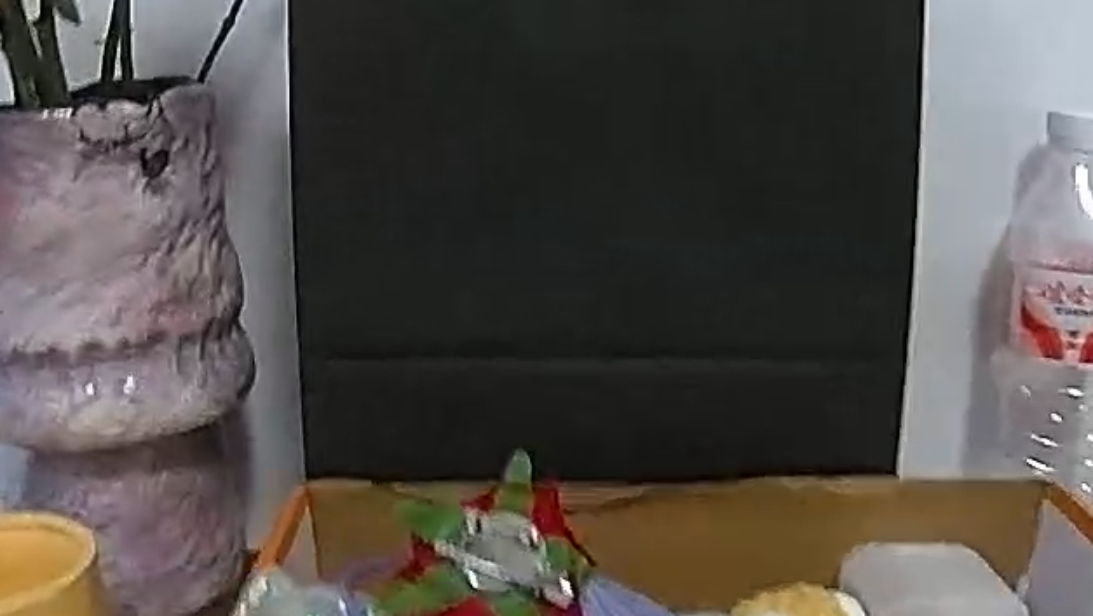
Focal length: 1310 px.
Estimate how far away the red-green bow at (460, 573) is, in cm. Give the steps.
True size ≈ 6.2 cm
Edge pixels: (382, 609), (568, 526)
Size in pixels = √((568 - 382)² + (609 - 526)²) = 204 px
Depth = focal length × true size / size in pixels = 1310 × 6.2 / 204 = 39.8 cm
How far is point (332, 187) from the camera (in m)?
0.500
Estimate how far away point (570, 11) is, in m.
0.479
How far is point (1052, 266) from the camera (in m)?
0.590
